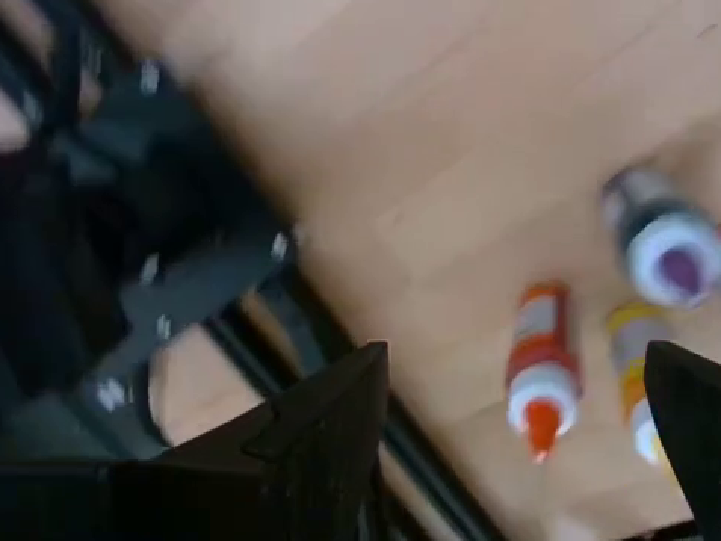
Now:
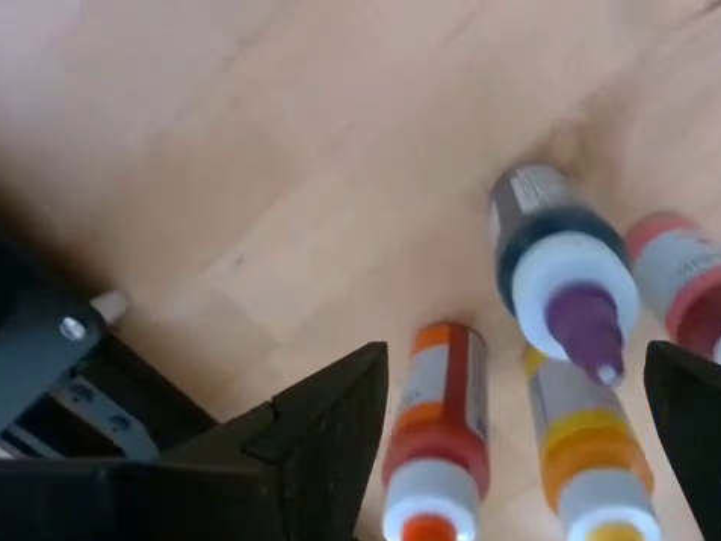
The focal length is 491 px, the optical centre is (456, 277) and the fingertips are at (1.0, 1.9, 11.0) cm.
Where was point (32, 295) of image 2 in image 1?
[254, 217]
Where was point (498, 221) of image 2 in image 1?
[620, 206]
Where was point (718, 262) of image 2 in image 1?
out of view
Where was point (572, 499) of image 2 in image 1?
[642, 411]
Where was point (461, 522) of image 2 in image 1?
[567, 408]
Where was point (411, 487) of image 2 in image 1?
[532, 381]
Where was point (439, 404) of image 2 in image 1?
[549, 334]
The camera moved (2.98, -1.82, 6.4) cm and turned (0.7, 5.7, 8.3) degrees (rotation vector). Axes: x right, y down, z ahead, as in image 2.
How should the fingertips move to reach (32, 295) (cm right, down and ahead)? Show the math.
Match in image 1: (254, 217)
Lens distortion: small
With the camera's turn undone = (254, 217) rotated by (-0.7, -5.7, -8.3) degrees = (188, 255)
Shift in x = 188 - 32 = 156 px
Pixels from centre = 188 - 456 = -268 px
Depth = (focal length * move right - pixels from centre * move ahead) / shift = (491 * 2.98 - (-268) * 6.4) / 156 = (1463.18 - (-1715.2)) / 156 = 3178.38 / 156 = 20.4 cm
Right of the camera ≈ -17.9 cm
Down from the camera ≈ 0.8 cm
Offset = (right, down, depth) - fingertips = (-17.9, 0.8, 20.4) - (1.0, 1.9, 11.0) = (-18.9, -1.1, 9.4) cm
Is that point where the fingertips would close? no
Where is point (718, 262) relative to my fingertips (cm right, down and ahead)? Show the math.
Match in image 1: out of view, so can't triangulate
Estimated depth ≈ 14.9 cm
Right of the camera = (x - centre x) * depth / focal length = (718 - 456) * 14.9 / 491 = 8.0 cm
Down from the camera = (y - centre y) * depth / focal length = (262 - 277) * 14.9 / 491 = -0.5 cm
Offset = (right, down, depth) - fingertips = (8.0, -0.5, 14.9) - (1.0, 1.9, 11.0) = (7.0, -2.4, 3.9) cm
Is that point where the fingertips would close? no
